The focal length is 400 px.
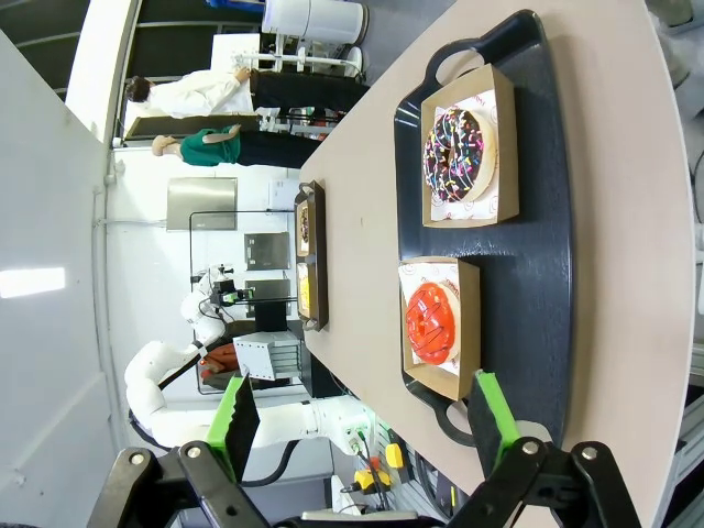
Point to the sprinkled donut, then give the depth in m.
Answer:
(462,154), 0.350 m

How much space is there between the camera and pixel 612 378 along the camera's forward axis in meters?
0.246

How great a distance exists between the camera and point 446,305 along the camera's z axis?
1.347ft

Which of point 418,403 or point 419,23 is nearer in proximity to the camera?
point 418,403

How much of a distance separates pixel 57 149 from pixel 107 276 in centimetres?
171.8

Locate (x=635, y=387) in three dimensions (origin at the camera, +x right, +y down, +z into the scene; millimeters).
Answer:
(200, 81, 225)

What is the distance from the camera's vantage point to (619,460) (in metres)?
0.230

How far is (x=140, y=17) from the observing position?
3.816 metres

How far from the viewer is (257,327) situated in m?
2.683

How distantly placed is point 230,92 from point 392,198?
1981 mm

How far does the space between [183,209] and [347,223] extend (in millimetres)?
3842

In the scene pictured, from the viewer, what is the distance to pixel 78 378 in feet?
9.486

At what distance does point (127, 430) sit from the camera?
3.778 metres

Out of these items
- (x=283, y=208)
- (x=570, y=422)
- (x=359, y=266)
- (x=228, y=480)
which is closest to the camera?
(x=228, y=480)

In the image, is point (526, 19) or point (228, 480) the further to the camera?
point (526, 19)

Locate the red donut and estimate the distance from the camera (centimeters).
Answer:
(431,323), 43.1 centimeters

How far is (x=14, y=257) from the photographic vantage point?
195.1 centimetres

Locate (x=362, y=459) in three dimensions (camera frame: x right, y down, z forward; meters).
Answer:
(0.028, 0.538, 1.071)

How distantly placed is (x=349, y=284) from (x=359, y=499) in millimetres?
744
